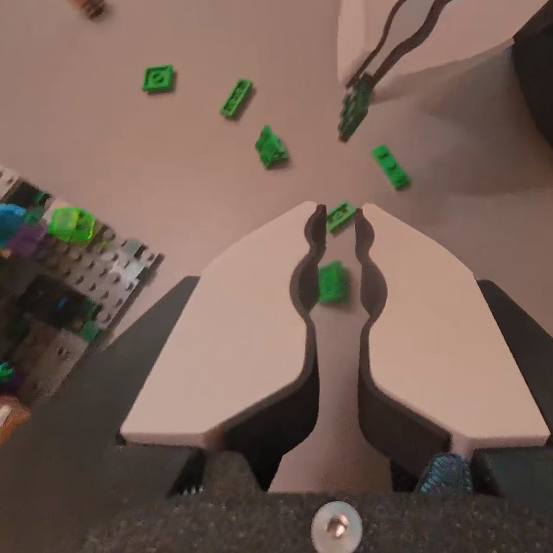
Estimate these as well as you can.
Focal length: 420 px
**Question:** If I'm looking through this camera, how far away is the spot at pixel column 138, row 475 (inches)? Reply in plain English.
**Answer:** I'd say 2.5in.

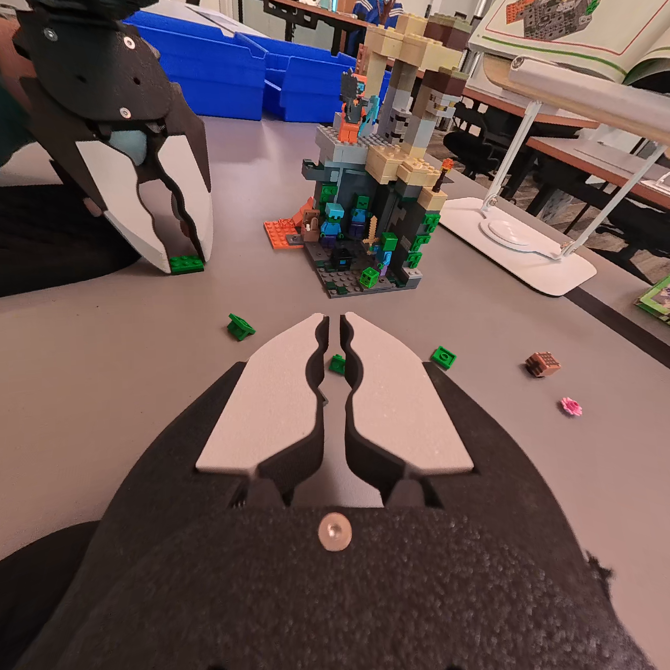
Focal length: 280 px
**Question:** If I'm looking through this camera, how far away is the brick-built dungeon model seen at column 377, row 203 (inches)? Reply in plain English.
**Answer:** I'd say 11.6in.

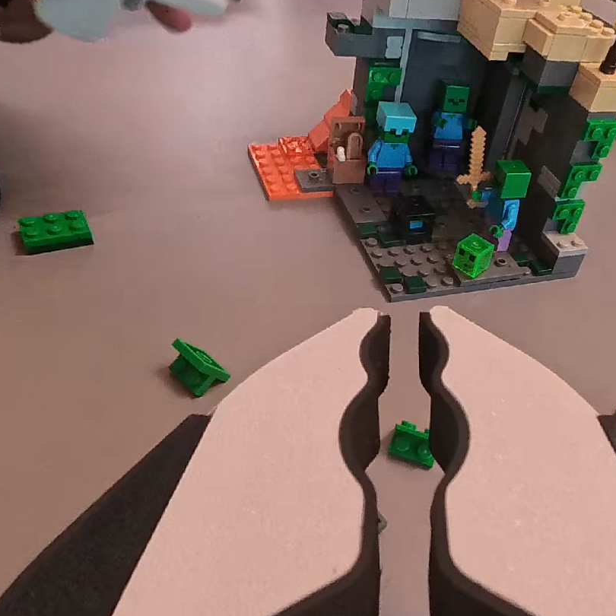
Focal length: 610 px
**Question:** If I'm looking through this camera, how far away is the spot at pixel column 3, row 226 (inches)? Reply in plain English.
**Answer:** I'd say 11.0in.

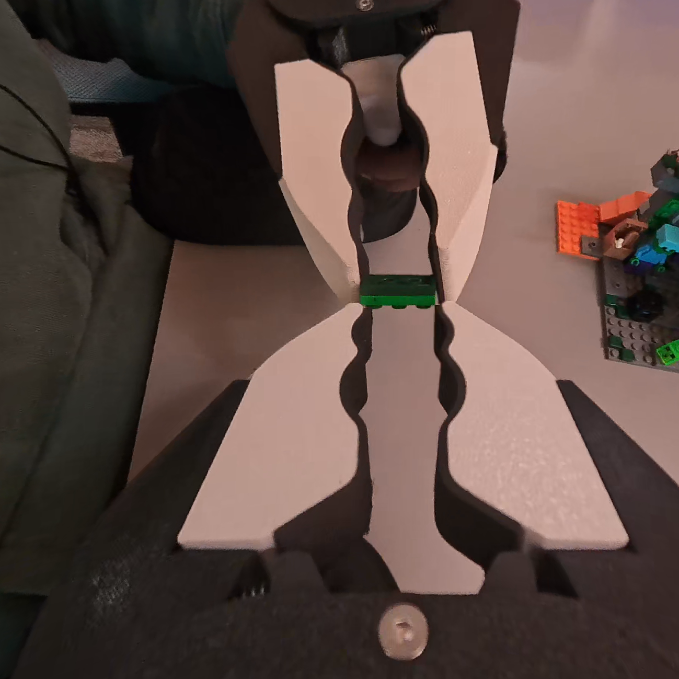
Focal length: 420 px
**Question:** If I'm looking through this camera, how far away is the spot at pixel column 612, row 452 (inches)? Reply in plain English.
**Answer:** I'd say 2.8in.

